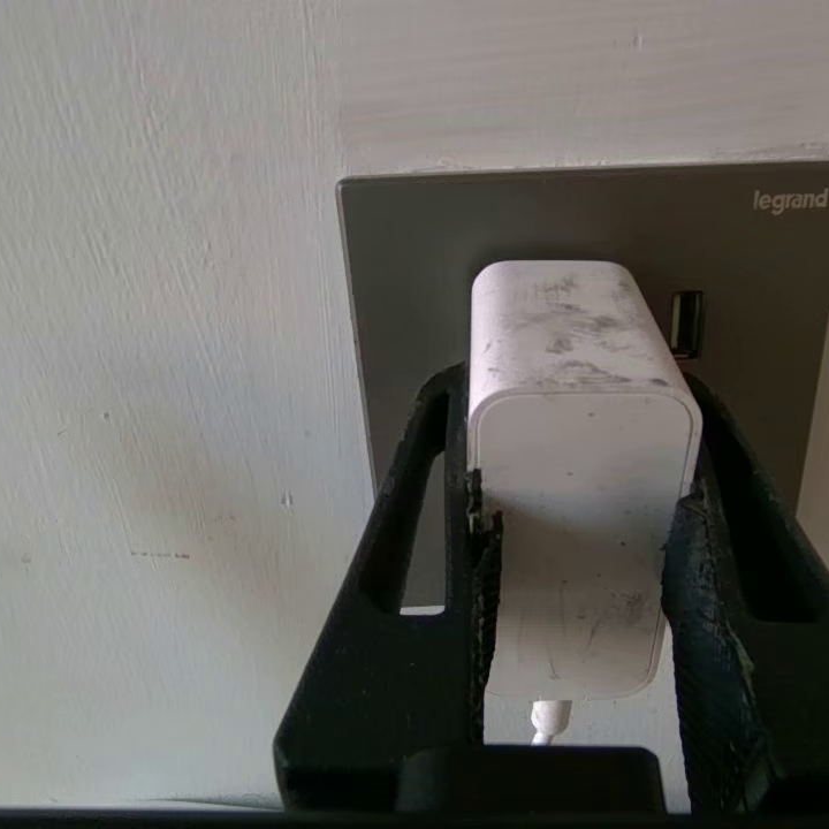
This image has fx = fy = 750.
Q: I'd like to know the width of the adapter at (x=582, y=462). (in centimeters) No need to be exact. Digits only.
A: 3
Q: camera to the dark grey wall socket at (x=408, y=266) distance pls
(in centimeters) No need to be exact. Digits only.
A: 14
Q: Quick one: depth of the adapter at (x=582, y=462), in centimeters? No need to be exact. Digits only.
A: 10
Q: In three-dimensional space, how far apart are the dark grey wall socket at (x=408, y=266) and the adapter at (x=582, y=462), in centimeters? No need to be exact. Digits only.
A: 6
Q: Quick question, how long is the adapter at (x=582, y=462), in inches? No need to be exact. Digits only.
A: 3
